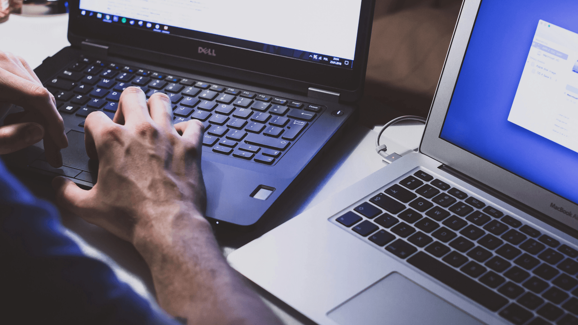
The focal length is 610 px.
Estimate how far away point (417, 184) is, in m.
0.546
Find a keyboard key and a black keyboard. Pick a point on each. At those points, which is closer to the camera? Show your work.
Keyboard key: pixel (458, 281), depth ≈ 46.1 cm
Black keyboard: pixel (192, 100), depth ≈ 63.0 cm
Comparison: 46.1 < 63.0
Answer: keyboard key
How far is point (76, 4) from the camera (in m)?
0.714
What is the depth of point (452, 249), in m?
0.486
